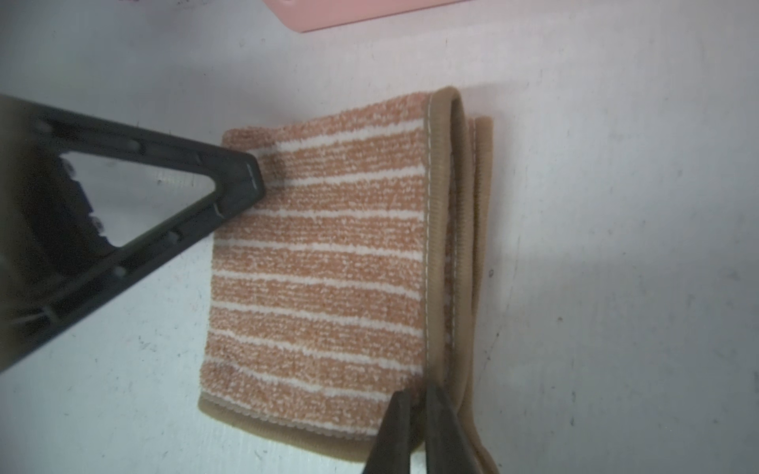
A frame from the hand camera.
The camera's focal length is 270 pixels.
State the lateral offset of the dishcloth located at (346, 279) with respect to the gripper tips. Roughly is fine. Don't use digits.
two centimetres left

